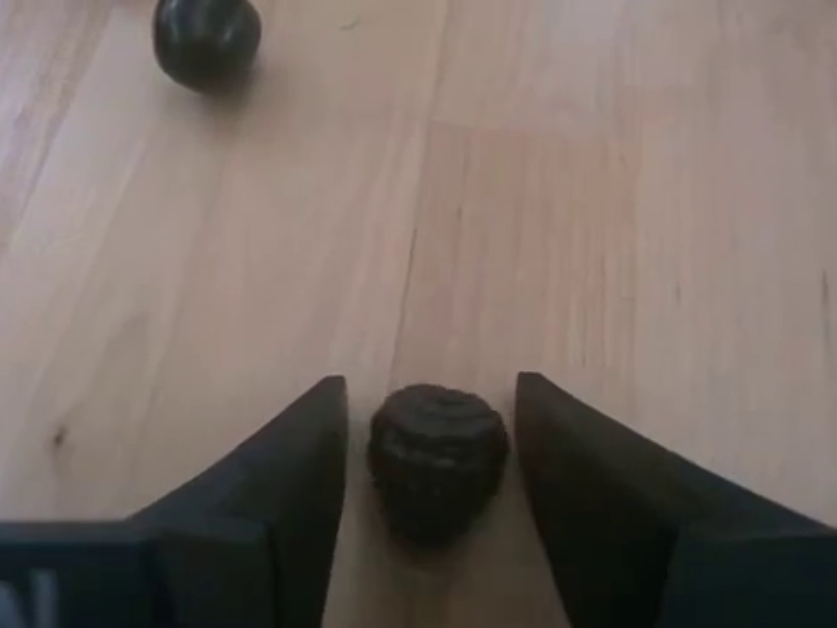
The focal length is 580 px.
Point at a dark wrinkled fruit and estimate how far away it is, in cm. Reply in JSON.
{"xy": [436, 455], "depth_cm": 9.6}
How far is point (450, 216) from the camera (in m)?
0.123
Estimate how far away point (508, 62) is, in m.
0.134
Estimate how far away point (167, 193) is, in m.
0.128
